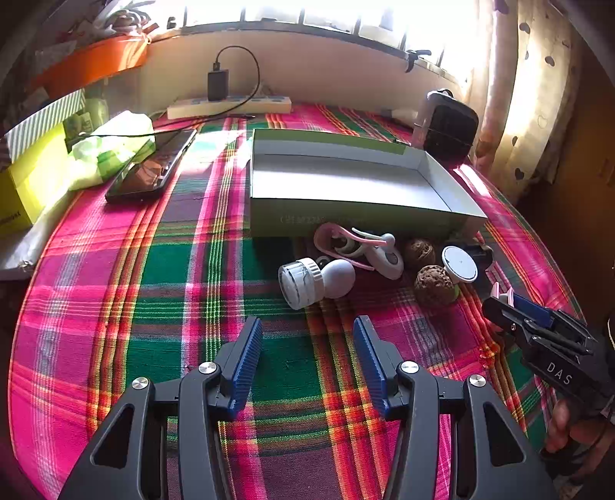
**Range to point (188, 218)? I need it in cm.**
about 17.9 cm

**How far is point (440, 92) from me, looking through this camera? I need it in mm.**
about 300 mm

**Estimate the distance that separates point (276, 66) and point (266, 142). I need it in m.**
about 0.359 m

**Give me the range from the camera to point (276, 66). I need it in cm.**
about 41.5 cm

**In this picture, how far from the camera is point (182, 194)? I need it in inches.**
about 7.8 in

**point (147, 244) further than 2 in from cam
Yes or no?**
yes

